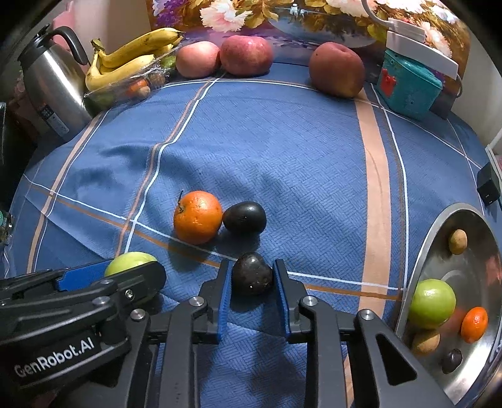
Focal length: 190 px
### Say which is more distant from the camera: the orange @ [198, 217] or the blue cloth @ [282, 151].
blue cloth

### gripper aperture needed for the dark plum @ [245, 217], in centimetres? Digits only.
2.9

### I want to know how far the dark plum @ [245, 217] is from the camera. In centimetres, please. Digits only.
12.4

